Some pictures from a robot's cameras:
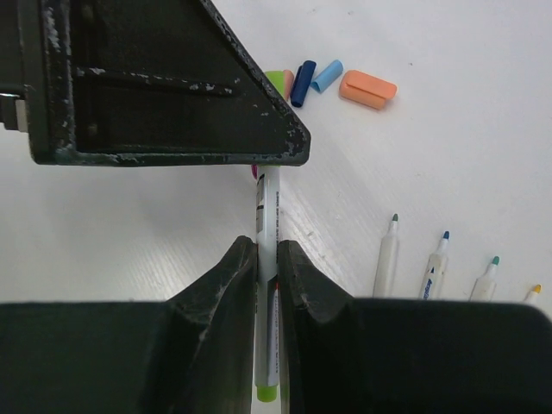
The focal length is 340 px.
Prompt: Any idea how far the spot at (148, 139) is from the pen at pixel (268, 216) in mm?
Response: ~58 millimetres

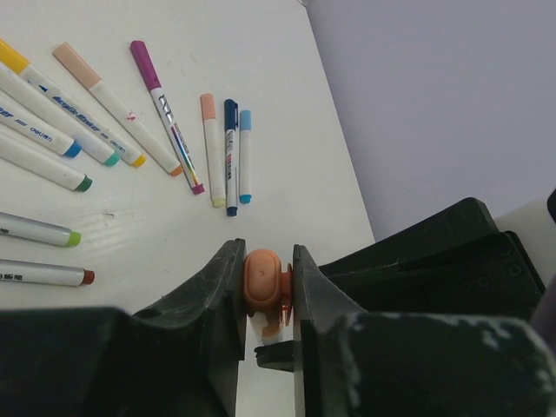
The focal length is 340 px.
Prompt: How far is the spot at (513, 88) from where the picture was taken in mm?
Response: ~621 millimetres

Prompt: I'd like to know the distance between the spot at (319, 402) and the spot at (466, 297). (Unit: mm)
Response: ~165 millimetres

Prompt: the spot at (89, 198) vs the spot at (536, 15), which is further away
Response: the spot at (536, 15)

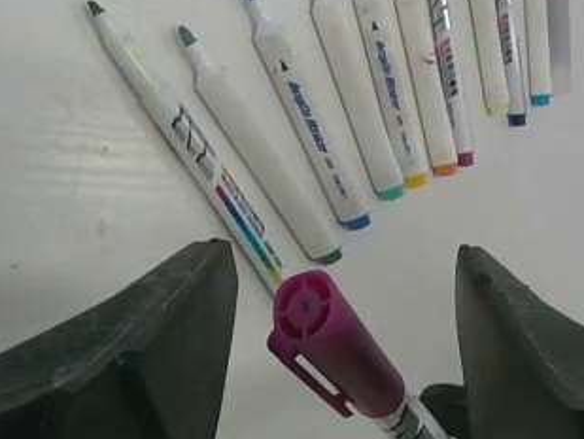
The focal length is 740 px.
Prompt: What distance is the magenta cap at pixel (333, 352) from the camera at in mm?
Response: ~120 millimetres

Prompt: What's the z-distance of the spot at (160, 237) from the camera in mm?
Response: ~246 millimetres

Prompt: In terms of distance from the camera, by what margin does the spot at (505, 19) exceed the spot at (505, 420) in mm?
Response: ~335 millimetres

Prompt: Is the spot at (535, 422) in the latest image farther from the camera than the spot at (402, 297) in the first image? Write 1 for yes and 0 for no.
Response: 0

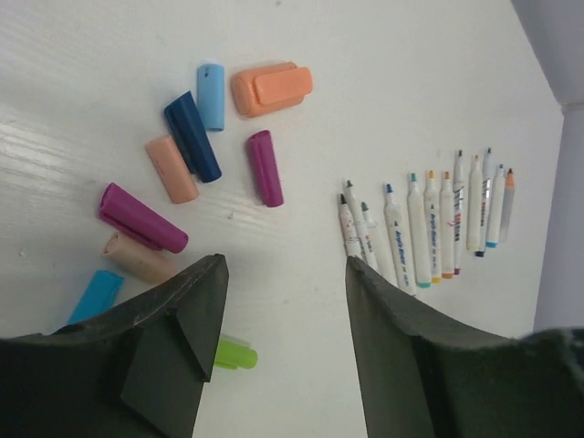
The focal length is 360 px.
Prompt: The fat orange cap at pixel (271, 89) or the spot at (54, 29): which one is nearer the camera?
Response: the spot at (54, 29)

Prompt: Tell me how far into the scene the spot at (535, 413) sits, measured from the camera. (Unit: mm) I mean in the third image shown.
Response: ~74 millimetres

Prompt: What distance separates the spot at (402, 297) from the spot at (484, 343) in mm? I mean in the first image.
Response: ~241 millimetres

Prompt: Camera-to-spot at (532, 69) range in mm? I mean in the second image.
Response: ~604 millimetres

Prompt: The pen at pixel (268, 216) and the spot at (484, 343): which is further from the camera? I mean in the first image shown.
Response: the pen at pixel (268, 216)

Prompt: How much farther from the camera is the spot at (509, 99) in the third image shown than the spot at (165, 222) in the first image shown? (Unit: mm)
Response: 139 millimetres

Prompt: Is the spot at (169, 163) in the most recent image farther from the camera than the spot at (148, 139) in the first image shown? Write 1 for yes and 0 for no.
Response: 1

